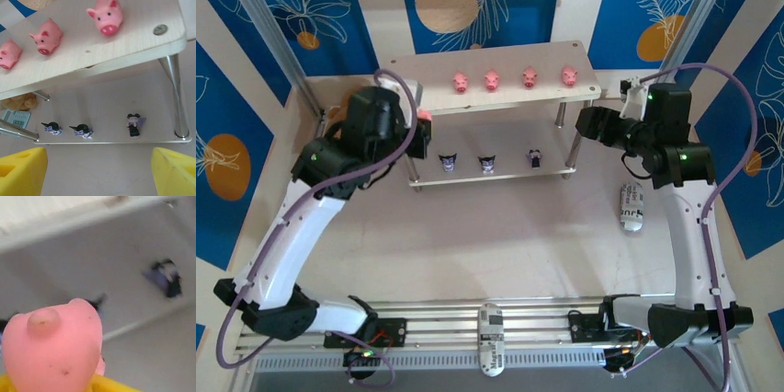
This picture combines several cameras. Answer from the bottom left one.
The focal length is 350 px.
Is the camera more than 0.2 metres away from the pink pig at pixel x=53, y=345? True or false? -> false
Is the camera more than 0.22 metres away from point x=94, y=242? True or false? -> true
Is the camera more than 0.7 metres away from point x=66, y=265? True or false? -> false
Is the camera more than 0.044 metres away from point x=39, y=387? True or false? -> true
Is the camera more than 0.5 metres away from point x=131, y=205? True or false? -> false
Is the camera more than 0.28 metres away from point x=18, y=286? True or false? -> true
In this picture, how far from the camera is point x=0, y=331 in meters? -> 0.383 metres
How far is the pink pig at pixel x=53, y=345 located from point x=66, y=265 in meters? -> 0.433 metres
